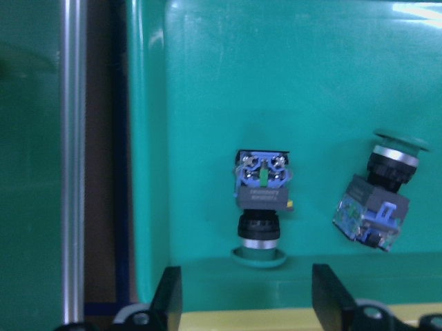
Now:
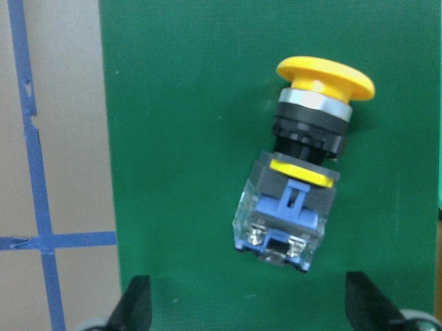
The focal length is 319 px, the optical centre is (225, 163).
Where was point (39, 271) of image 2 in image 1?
out of view
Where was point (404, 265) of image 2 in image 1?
out of view
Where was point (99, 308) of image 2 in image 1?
out of view
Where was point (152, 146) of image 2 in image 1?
out of view
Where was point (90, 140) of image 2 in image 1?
out of view
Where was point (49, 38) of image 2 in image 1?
out of view
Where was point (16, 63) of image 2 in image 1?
out of view
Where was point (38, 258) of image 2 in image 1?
out of view
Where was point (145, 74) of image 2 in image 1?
out of view
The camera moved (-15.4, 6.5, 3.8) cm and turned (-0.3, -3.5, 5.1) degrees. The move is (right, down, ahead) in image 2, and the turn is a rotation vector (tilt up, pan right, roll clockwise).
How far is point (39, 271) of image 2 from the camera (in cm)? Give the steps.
In image 1: out of view, so can't triangulate
Depth ≈ 22.6 cm
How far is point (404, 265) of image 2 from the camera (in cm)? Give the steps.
In image 1: out of view, so can't triangulate
Depth ≈ 14.9 cm
